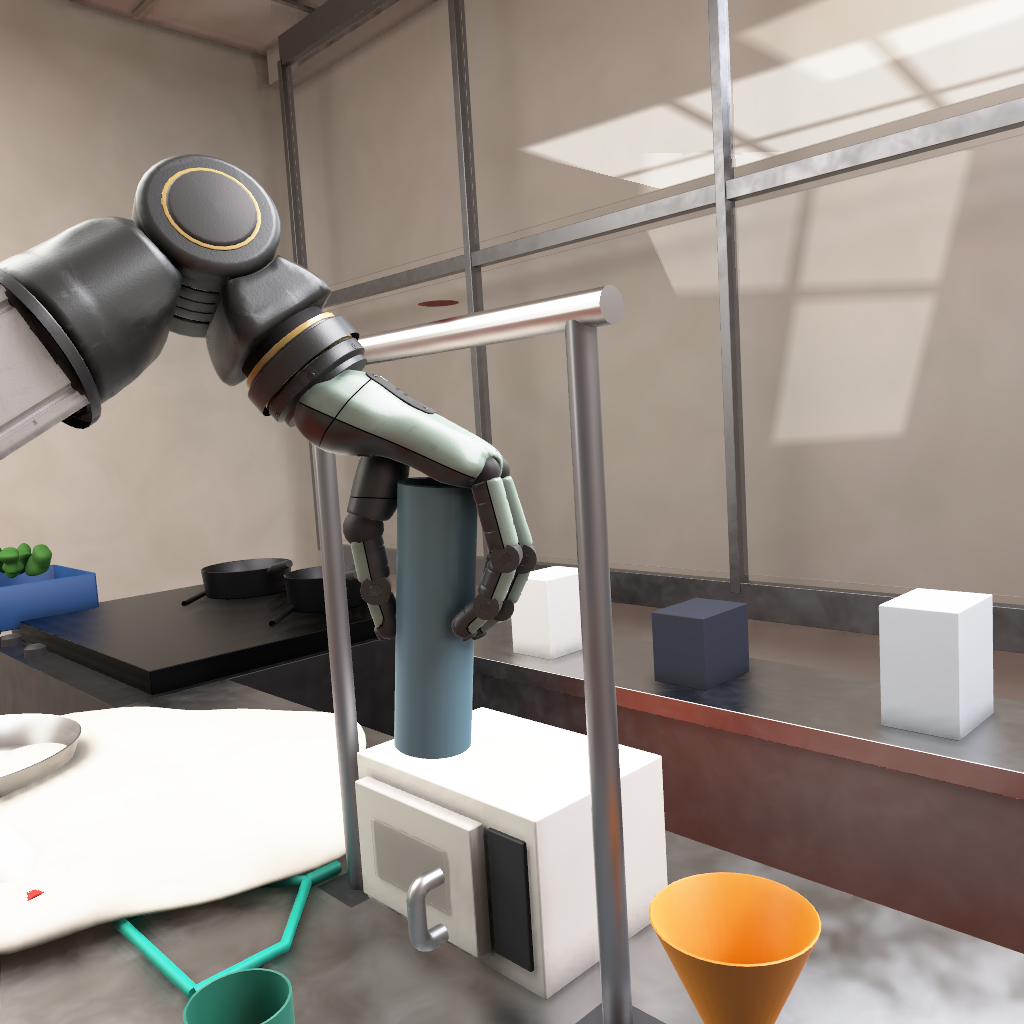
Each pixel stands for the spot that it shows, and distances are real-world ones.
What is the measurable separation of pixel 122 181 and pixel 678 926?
3.750m

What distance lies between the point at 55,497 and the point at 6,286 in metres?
3.416

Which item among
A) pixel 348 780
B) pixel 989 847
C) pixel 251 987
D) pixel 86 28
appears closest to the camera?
pixel 251 987

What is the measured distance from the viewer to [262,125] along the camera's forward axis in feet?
13.016

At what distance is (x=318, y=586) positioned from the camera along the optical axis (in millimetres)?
2204

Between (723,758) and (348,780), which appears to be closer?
(348,780)

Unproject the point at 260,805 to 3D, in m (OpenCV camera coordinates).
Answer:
(-0.307, 0.359, 1.063)

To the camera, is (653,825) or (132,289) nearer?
(132,289)

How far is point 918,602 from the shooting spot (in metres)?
1.393

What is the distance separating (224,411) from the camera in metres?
3.872

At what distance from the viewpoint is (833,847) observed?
145.2 centimetres

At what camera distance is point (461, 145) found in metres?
2.959

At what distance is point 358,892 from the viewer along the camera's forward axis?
937mm

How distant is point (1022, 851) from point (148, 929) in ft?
3.801

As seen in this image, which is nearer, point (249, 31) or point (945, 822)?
point (945, 822)

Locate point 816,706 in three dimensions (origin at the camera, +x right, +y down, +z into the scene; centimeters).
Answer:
(53.4, 34.1, 152.4)

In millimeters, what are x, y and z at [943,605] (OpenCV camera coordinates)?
(676, 146, 1362)

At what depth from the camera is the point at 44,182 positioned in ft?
10.950

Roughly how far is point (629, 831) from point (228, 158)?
382.2 cm

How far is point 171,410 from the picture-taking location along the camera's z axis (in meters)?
3.705

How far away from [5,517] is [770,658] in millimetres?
2791

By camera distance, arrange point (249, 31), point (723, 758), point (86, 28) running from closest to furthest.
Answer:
point (723, 758), point (86, 28), point (249, 31)

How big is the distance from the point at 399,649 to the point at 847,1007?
1.719 feet
